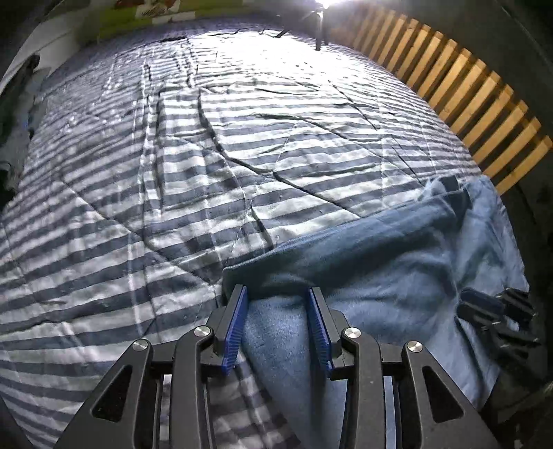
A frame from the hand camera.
depth of the striped bedspread near (173, 173)
(A) 4 inches (B) 2 inches (C) 7 inches (D) 1 inch
Answer: (C)
Does the camera see the surface at (387, 191) from a shorter distance than the surface at (418, 384)?
(A) Yes (B) No
Answer: (B)
Please determine whether the surface at (320, 322) is closer to the camera than the surface at (235, 85).
(A) Yes (B) No
Answer: (A)
Find how much deeper the surface at (437, 349) is than the surface at (145, 351) in this image.
(A) 3 inches (B) 9 inches (C) 5 inches (D) 15 inches
Answer: (A)
